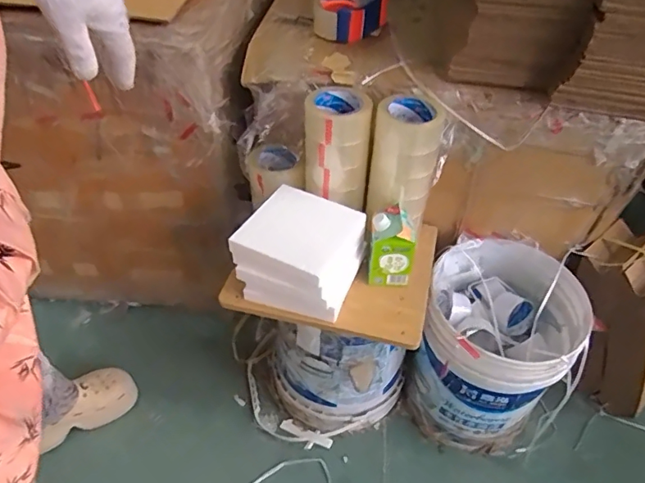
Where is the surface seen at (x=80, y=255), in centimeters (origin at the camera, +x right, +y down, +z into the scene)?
(-57.9, 3.3, 125.5)

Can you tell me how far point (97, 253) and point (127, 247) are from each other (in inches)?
3.04

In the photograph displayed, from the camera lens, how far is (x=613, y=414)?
1211 millimetres

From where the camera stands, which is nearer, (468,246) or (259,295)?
(259,295)

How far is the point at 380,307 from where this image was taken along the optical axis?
0.891 m

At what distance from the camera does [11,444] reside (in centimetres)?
57.9

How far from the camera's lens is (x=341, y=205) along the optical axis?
878mm

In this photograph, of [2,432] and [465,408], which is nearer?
[2,432]

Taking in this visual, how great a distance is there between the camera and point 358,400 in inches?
41.52

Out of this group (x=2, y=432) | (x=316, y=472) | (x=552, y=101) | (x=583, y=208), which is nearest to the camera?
(x=2, y=432)

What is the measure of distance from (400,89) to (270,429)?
2.574 ft

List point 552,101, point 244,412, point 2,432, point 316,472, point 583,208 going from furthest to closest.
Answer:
point 244,412 > point 316,472 > point 583,208 > point 552,101 > point 2,432

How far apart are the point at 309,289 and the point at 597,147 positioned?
0.556 meters

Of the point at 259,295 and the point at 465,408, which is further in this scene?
the point at 465,408

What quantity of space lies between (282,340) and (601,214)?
690 mm

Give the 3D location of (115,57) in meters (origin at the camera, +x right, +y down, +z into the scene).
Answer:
(-0.216, -0.193, 0.548)

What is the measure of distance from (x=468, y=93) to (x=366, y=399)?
629 mm

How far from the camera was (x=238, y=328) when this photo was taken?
1342mm

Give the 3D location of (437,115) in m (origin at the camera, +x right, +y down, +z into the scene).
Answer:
(0.186, -0.204, 0.824)

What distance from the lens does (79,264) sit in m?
1.281

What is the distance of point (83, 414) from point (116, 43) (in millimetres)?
888

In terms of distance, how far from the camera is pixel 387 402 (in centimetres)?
113.1

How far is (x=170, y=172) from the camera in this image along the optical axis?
3.435 feet
